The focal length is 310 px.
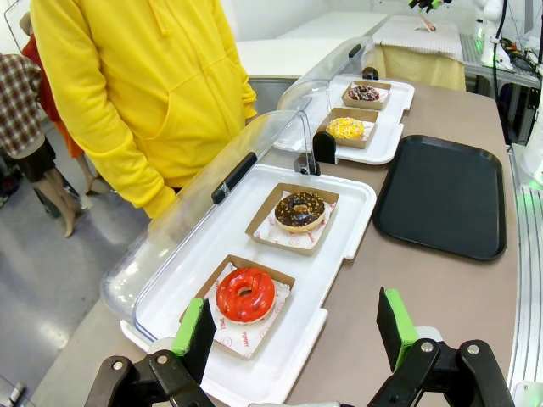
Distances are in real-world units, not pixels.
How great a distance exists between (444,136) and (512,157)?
0.339 m

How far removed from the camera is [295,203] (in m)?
0.575

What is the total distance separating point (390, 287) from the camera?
1.478 ft

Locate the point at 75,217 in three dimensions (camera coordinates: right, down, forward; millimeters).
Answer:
(-1742, 84, 2361)

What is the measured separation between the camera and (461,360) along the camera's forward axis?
0.081 metres

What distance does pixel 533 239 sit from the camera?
57.7 cm

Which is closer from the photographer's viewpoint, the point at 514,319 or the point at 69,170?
the point at 514,319

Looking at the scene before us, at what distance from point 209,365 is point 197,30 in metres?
0.626

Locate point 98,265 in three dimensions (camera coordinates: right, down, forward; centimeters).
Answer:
(-122.5, 41.0, 192.5)

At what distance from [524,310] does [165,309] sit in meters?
0.728

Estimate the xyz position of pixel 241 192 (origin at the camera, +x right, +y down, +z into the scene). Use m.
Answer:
(-0.066, -0.035, 0.668)

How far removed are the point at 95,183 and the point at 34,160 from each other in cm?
75.2

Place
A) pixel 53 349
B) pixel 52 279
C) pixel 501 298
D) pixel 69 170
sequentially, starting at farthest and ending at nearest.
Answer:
pixel 69 170 → pixel 52 279 → pixel 53 349 → pixel 501 298

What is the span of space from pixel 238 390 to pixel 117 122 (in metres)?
0.494

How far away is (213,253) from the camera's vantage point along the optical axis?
56.2 cm

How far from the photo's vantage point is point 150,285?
32.7 cm

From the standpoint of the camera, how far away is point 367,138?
2.316 ft

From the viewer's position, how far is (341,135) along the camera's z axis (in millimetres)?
714

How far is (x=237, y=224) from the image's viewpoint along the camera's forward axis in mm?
604

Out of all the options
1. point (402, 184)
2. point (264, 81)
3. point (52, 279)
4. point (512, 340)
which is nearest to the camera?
point (512, 340)

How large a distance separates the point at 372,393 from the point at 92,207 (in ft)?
8.890

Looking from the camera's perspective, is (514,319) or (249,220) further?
(249,220)

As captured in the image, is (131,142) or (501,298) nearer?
(501,298)
